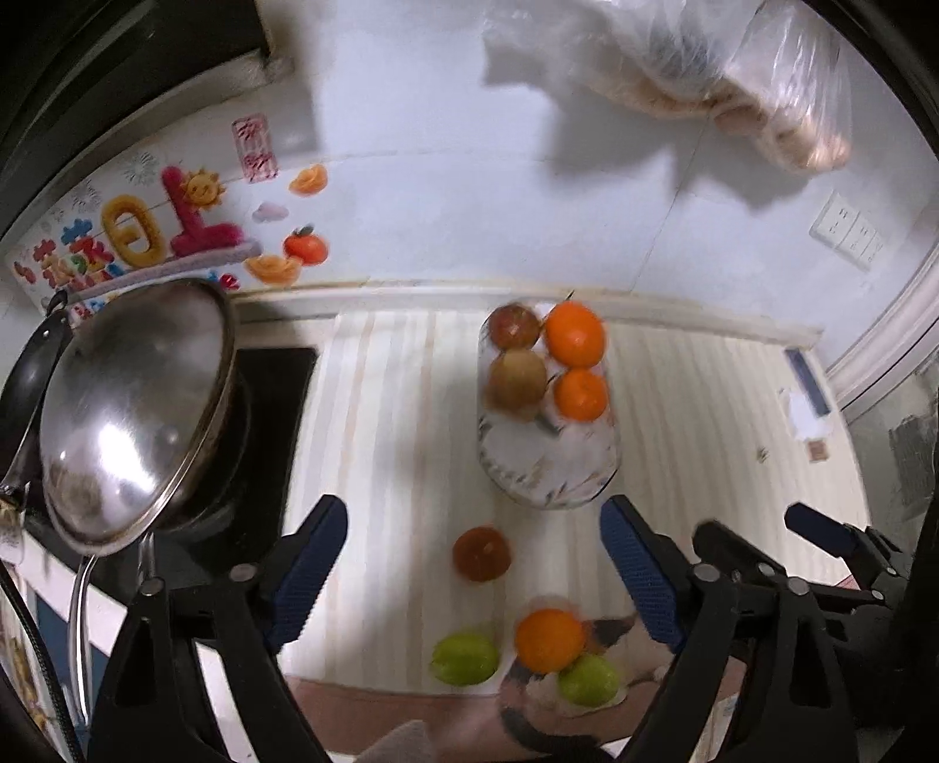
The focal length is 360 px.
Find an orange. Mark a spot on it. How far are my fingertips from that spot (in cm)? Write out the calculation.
Where the fingertips would meet: at (470, 491), depth ≈ 13.1 cm
Orange: at (575, 335), depth ≈ 39.6 cm
Forward = object depth − fingertip depth = 39.6 − 13.1 = 26.5 cm
Right of the fingertips ≈ 11.9 cm
Down from the fingertips ≈ -10.6 cm
Straight-line distance = √(forward² + right² + down²) = √(26.5² + 11.9² + (-10.6)²) = 30.9 cm
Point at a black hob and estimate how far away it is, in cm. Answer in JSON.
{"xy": [275, 377], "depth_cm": 42.1}
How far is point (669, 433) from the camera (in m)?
0.42
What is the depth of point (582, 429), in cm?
40.6
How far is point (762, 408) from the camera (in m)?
0.45
